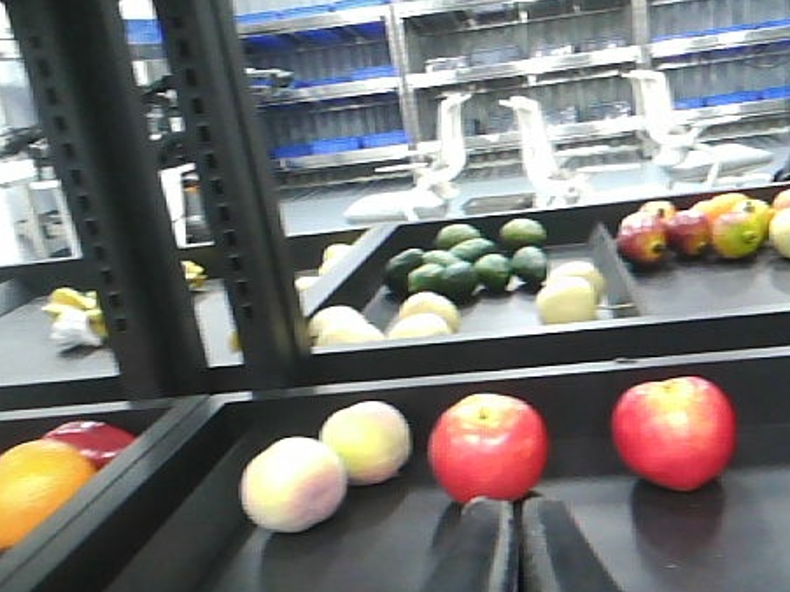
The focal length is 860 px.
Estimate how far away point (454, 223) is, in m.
1.598
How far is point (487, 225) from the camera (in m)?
1.590
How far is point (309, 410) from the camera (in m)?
0.841
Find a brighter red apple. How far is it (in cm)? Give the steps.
Location: (677, 422)
Opposite edges: (612, 432), (734, 432)
Size in pixels = 734 - 612 = 122 px
True size: about 9.9 cm
Depth = focal length * true size / size in pixels = 860 * 9.9 / 122 = 69.8 cm
